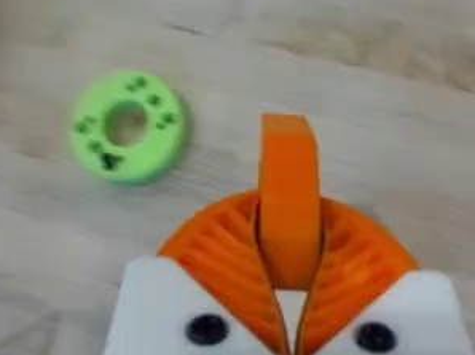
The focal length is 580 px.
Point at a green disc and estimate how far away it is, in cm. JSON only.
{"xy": [131, 94], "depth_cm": 45.2}
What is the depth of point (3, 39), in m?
0.502
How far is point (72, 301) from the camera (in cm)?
43.7
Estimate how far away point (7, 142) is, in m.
0.477
